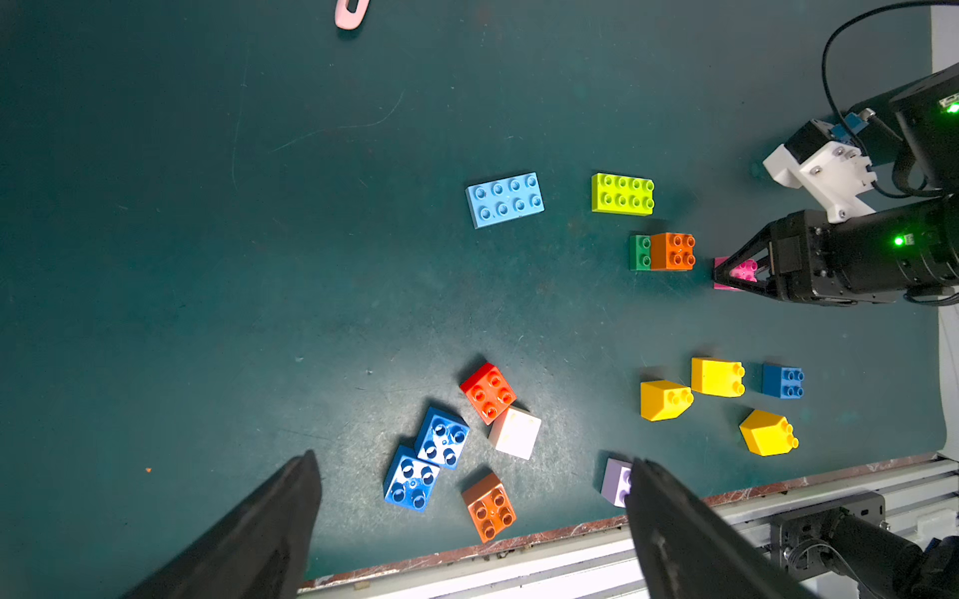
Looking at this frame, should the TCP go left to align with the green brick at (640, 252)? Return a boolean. False
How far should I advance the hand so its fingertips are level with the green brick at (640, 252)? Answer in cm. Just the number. 23.4
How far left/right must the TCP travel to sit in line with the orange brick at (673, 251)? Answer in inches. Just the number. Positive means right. 7.1
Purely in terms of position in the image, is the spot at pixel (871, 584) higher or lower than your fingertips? Lower
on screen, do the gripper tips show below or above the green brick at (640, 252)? Below
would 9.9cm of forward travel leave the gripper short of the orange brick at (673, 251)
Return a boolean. True
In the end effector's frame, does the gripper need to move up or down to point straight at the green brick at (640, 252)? down
